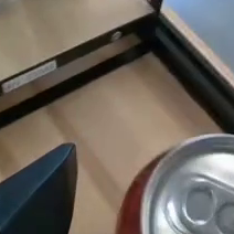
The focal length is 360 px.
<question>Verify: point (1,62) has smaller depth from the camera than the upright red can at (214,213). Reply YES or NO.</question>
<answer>NO</answer>
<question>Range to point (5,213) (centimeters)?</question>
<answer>I'd say 6.6 centimeters.</answer>
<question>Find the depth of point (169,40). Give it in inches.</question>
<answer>10.7 inches or so.</answer>
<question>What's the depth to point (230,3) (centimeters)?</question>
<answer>It's roughly 160.1 centimeters from the lens.</answer>
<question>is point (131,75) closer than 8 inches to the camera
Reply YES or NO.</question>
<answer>NO</answer>
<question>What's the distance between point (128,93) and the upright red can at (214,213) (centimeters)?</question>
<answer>About 16.2 centimeters.</answer>
